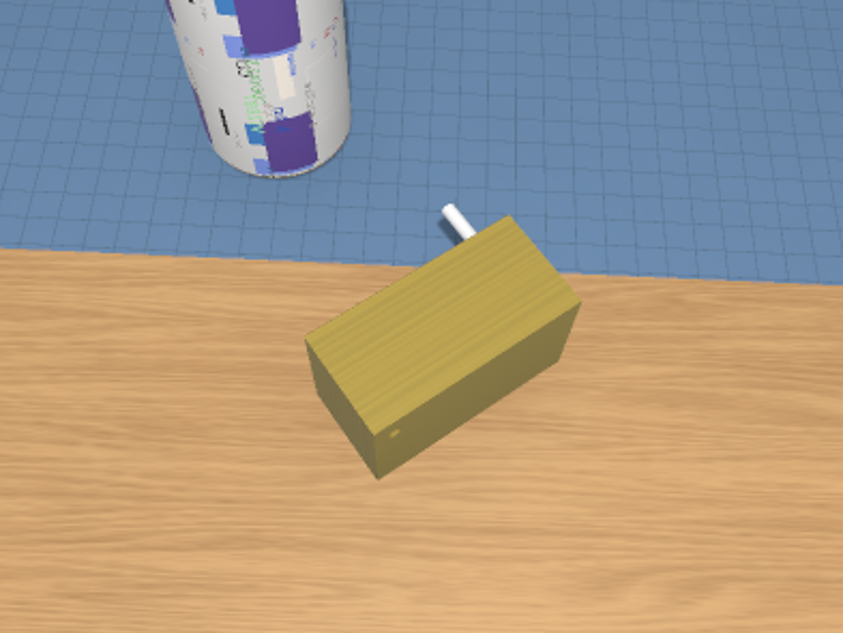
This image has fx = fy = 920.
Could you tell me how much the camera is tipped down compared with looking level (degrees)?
64°
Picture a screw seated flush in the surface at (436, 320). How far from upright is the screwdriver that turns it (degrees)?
0°
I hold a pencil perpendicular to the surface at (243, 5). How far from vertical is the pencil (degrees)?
90°
